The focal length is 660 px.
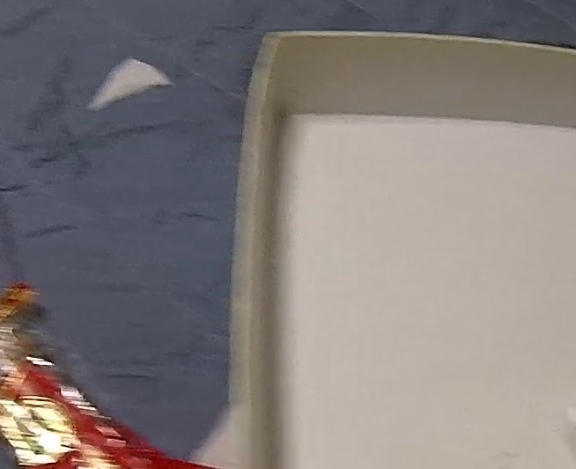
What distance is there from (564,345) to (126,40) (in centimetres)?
30.7

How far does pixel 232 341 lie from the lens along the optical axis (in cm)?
27.0

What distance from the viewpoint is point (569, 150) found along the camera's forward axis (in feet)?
1.098

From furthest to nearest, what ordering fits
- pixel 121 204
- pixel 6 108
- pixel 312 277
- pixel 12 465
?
pixel 6 108 > pixel 121 204 > pixel 312 277 > pixel 12 465

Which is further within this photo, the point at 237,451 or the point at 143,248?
the point at 143,248

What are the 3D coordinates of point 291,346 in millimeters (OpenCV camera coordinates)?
(1, 45, 266)

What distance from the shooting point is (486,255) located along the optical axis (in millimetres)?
292

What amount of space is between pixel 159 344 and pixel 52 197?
0.351 ft

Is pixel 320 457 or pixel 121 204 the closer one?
pixel 320 457

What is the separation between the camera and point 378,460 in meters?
0.236

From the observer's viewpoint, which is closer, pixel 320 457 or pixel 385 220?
pixel 320 457

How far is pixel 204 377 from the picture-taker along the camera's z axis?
0.853ft

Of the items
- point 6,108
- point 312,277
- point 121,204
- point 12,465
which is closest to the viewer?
point 12,465

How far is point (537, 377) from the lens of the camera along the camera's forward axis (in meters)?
0.254

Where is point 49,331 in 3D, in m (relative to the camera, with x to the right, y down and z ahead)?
(-0.106, 0.037, 0.275)

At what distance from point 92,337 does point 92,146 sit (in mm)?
114

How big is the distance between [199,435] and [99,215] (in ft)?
0.409

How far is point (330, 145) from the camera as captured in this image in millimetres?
334

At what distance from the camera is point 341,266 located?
289 millimetres

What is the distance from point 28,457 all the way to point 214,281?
0.366ft

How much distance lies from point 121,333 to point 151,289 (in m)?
0.024

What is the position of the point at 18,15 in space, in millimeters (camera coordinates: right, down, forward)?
(-191, -155, 410)

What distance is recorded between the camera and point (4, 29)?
40.1 cm
